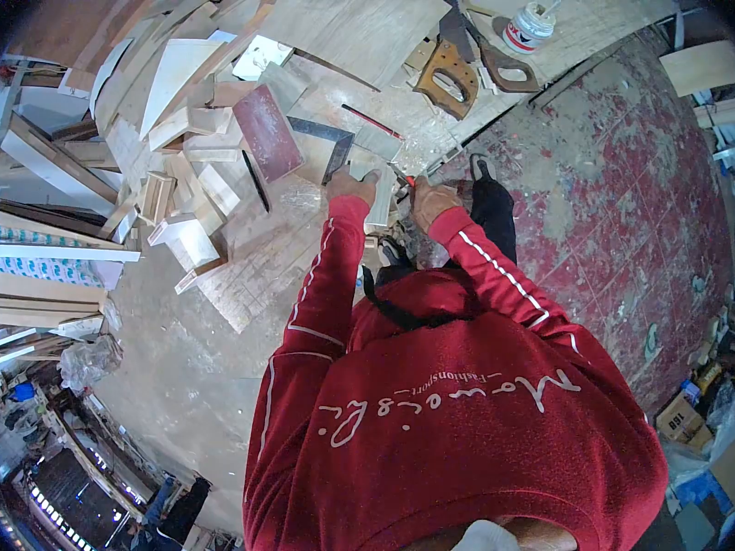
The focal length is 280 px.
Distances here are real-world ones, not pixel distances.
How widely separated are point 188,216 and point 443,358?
2.061ft

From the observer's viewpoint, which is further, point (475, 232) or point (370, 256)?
point (370, 256)

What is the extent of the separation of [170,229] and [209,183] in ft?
0.56

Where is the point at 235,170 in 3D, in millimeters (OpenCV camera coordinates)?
(-288, -232, 540)

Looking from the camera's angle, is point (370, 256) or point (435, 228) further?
point (370, 256)

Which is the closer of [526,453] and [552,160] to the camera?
[526,453]

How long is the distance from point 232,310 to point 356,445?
540 millimetres

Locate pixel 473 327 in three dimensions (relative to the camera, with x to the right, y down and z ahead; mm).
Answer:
(125, 61, 312)

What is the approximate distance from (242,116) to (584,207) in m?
1.39

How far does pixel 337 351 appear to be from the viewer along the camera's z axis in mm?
350

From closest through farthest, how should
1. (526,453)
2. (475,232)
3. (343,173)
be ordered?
1. (526,453)
2. (475,232)
3. (343,173)

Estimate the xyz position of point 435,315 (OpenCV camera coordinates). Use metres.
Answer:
(0.095, 0.056, 0.384)

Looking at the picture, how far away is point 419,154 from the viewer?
0.50 meters

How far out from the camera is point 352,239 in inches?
16.06

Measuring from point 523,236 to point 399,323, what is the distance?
38.77 inches

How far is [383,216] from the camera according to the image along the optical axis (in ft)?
1.64

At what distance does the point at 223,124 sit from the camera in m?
0.51

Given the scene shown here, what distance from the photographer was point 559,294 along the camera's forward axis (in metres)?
1.13

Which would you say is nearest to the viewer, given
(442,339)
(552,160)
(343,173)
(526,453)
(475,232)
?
(526,453)

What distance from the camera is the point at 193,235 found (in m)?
0.57

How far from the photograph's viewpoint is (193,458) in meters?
2.00

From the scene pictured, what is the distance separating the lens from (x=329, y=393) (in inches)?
10.62

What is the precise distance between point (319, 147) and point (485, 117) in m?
0.33
